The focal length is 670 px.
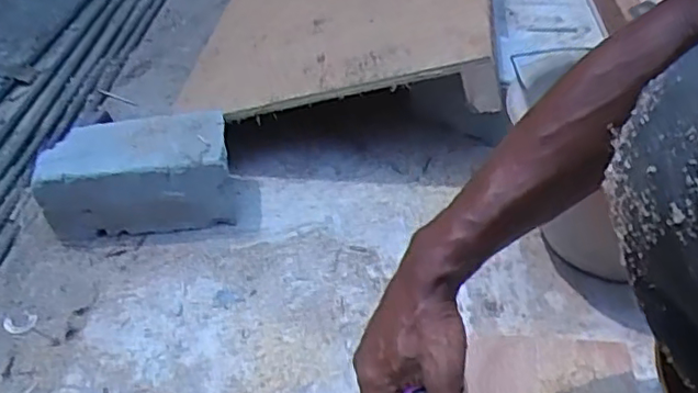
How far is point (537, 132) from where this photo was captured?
420mm

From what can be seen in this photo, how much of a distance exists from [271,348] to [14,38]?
88.5 centimetres

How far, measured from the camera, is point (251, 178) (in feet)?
2.85

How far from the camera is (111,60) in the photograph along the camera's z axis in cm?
109.0

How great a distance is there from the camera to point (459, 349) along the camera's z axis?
1.408 feet

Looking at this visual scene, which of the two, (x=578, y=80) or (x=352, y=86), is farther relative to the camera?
(x=352, y=86)

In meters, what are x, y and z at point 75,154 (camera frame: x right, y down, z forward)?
(-0.308, -0.048, 0.757)

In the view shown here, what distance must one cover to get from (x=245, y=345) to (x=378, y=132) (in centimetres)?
30.8

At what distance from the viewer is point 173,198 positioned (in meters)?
0.77

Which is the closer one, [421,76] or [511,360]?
[511,360]

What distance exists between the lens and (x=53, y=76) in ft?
3.62

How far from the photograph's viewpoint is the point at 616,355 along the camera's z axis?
0.62 metres

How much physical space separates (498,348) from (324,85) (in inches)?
14.25

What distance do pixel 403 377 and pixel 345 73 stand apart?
0.45 meters

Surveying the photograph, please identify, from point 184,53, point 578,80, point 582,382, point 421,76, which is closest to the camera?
point 578,80

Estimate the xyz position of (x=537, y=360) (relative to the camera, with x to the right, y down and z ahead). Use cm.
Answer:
(17.4, 15.2, 62.3)

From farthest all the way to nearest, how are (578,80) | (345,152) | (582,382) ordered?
(345,152) > (582,382) > (578,80)

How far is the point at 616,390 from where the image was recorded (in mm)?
603

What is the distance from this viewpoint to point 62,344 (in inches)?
27.03

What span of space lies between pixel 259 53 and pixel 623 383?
62.0 cm

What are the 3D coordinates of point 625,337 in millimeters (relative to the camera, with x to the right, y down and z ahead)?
(268, 137, 652)

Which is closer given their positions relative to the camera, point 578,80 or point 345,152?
point 578,80

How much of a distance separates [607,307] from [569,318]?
0.04 meters
